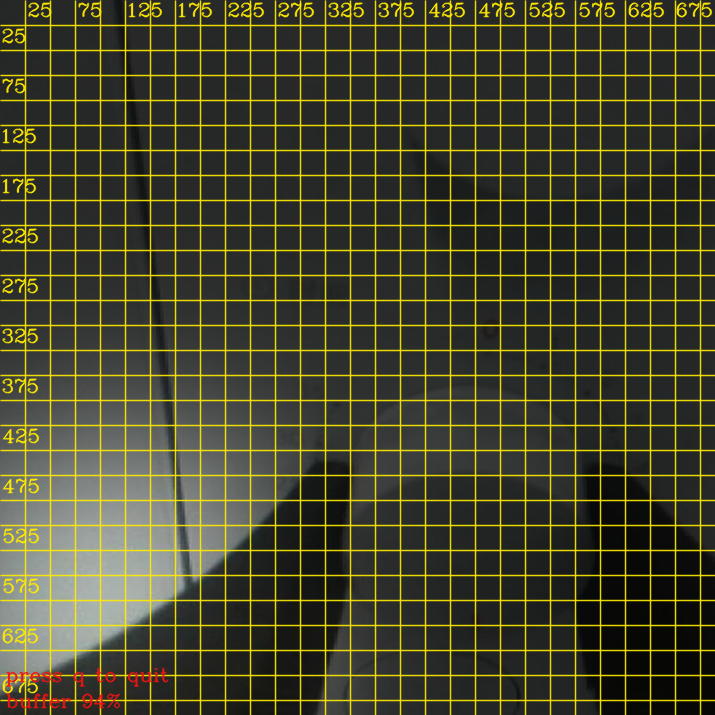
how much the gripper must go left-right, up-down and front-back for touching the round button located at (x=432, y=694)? Move the gripper 0.2 in to the left, 2.1 in down and 0.6 in forward.
